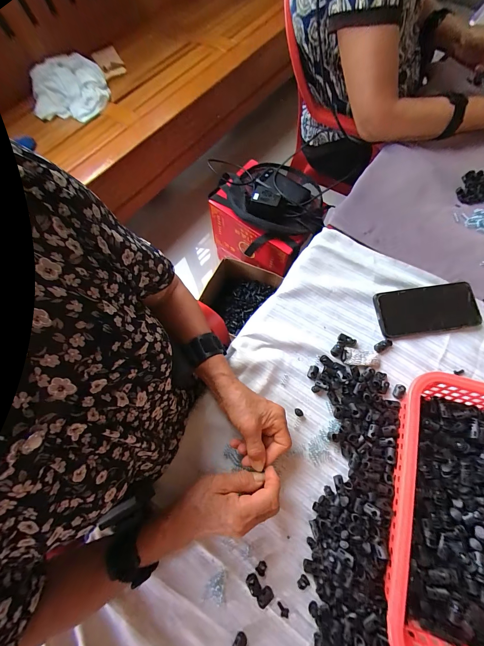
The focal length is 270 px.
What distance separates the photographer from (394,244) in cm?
47.6

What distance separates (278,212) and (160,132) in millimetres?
441

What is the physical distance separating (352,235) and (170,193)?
39.92 inches

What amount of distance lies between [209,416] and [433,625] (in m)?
0.332

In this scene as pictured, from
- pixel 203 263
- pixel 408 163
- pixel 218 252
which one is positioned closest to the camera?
pixel 408 163

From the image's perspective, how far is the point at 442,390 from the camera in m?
0.350

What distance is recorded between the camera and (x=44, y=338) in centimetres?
17.8

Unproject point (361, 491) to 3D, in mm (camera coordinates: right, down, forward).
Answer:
(155, 218, 349)

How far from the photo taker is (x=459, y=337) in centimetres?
42.6

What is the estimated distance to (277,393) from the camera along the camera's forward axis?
1.332 ft

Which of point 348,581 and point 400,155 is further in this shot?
point 400,155

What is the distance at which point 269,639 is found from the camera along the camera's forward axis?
1.040ft

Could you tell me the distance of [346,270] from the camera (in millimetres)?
465

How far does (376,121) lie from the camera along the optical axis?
0.515m

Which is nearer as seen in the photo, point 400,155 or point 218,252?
point 400,155

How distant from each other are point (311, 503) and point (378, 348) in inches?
9.61

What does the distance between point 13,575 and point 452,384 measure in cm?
51.2

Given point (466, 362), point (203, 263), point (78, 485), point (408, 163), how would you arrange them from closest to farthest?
point (78, 485)
point (466, 362)
point (408, 163)
point (203, 263)

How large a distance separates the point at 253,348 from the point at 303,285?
0.137 meters

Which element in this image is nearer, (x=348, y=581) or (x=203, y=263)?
(x=348, y=581)

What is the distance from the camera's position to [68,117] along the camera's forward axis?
32.90 inches

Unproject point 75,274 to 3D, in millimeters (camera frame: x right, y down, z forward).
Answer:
(-129, -37, 208)

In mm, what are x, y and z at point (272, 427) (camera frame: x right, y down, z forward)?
(39, 134, 343)
